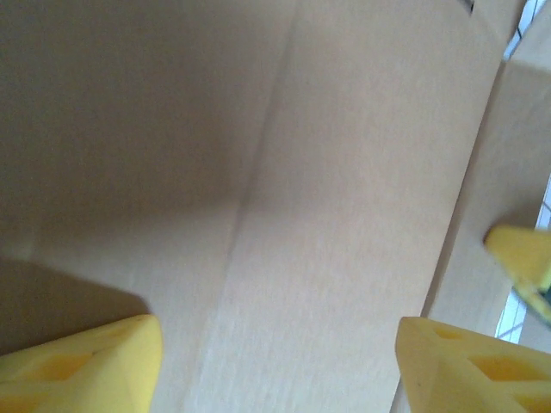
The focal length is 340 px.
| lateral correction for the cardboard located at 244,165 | left |
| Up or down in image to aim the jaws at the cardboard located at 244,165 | up |
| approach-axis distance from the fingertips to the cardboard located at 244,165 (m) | 0.036 |
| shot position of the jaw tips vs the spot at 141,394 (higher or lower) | higher |
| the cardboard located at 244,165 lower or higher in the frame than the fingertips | higher |
